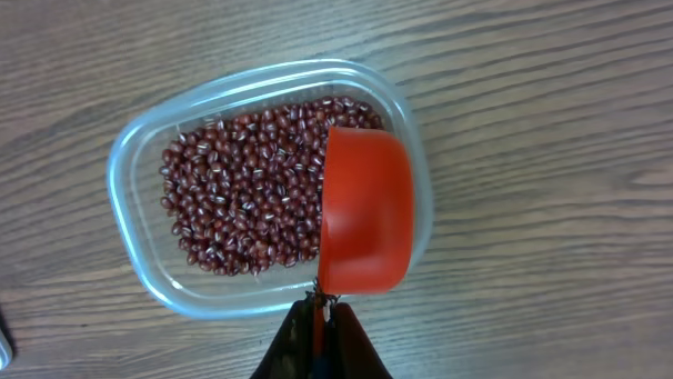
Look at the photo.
Looking at this photo, what's the depth of the spot at pixel (615, 77)? (Unit: cm) No need to be exact. Use a full sentence.
=> Measured from the camera, the spot at pixel (615, 77) is 22 cm away.
Depth estimate for the spot at pixel (243, 255), please. (Unit: cm) No need to be exact. Use a full sentence.
=> The spot at pixel (243, 255) lies at roughly 21 cm from the camera.
dist the spot at pixel (32, 62) to the spot at pixel (615, 77)? (Unit: cm) No need to be exact. Use a full sentence.
=> distance from the spot at pixel (32, 62) to the spot at pixel (615, 77) is roughly 39 cm
does the spot at pixel (211, 133) exceed 40 cm in distance from the camera
Reply YES or NO.
=> NO
How far into the scene is the spot at pixel (640, 229), counting from the camera? (Unit: cm) No need to be exact. Use a full sentence.
=> The range from the camera to the spot at pixel (640, 229) is 24 cm.
I need to know which is nearer the camera, the spot at pixel (304, 250) or the spot at pixel (32, 62). Use a full sentence.
=> Of the spot at pixel (32, 62) and the spot at pixel (304, 250), the one nearer the lens is the spot at pixel (304, 250).
Kindly provide the distance between the spot at pixel (243, 255) and the spot at pixel (192, 347). (Unit: cm) No need to be exact. Use a full sentence.
=> The estimated distance from the spot at pixel (192, 347) to the spot at pixel (243, 255) is 12 cm.
Estimate the distance from the camera to the spot at pixel (192, 347). (Unit: cm) No need to be exact. Use a full sentence.
=> The scene depth at the spot at pixel (192, 347) is 28 cm.
